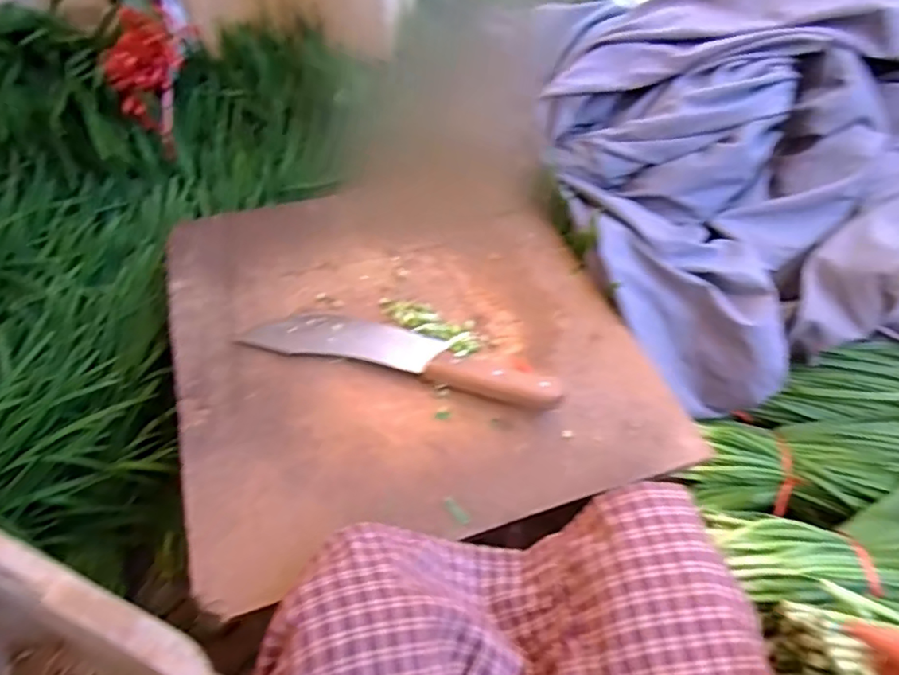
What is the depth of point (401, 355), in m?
0.518
